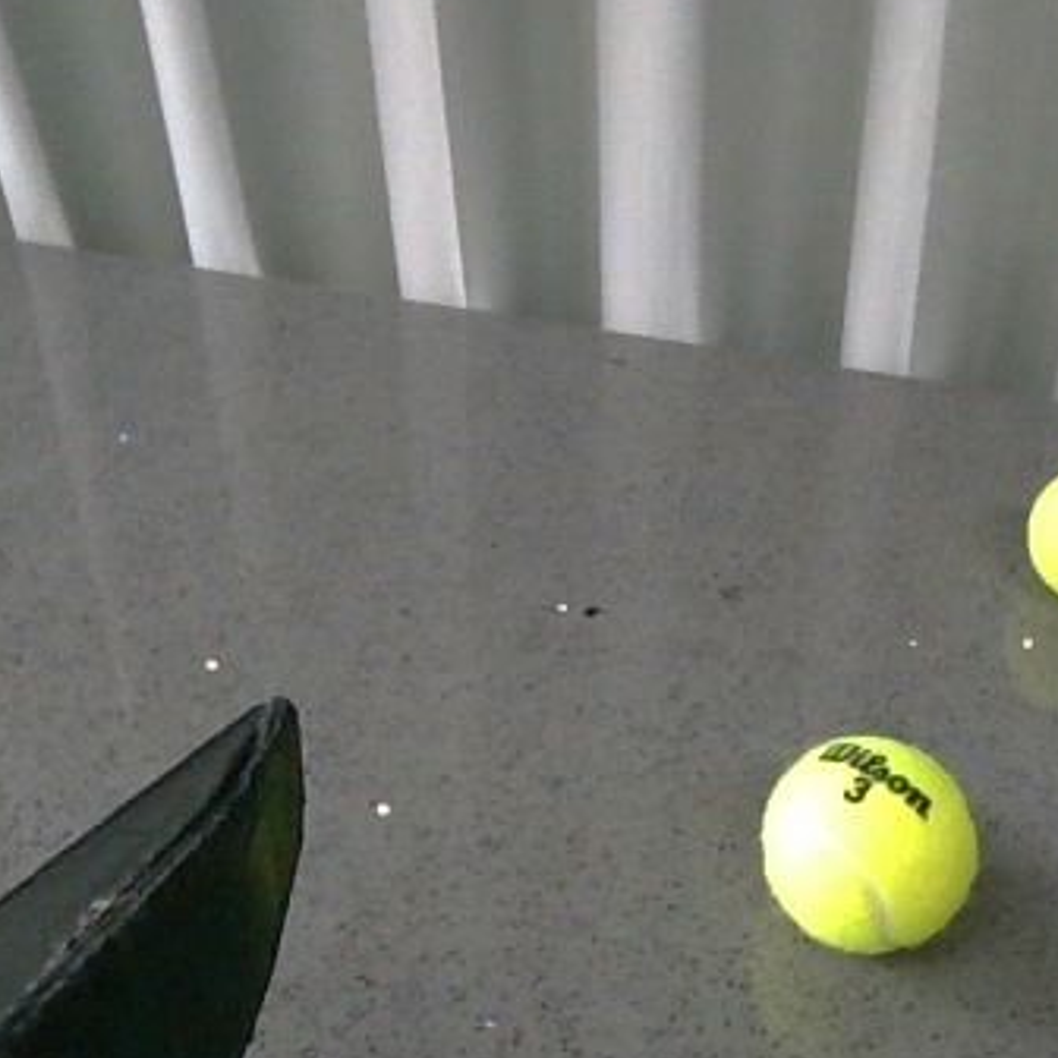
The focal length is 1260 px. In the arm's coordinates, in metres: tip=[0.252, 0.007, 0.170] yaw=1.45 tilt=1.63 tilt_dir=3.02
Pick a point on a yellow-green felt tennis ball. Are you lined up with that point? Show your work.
Yellow-green felt tennis ball: pixel (867, 842)
Going straight down, the gripper lands: below the picture
Gap right in the picture ≈ 0.049 m
Gap up in the picture ≈ 0.207 m
Picture right, in the arm's axes = (cos(yaw), sin(yaw)) = (cos(1.45), sin(1.45)) = (0.121, 0.993)
Picture up, in the arm's axes = (-sin(yaw), cos(yaw)) = (-0.993, 0.121)
Move = gap right × picture right + gap up × picture up = 0.049 × (0.121, 0.993) + 0.207 × (-0.993, 0.121) = (-0.200, 0.074) m
Target = tip + move = (0.252, 0.007) + (-0.200, 0.074) = (0.052, 0.081) m
Distance to move = √((-0.200)² + 0.074²) = 0.213 m
Lined up (within 0.02 m)? 0.213 ≥ 0.02, so no
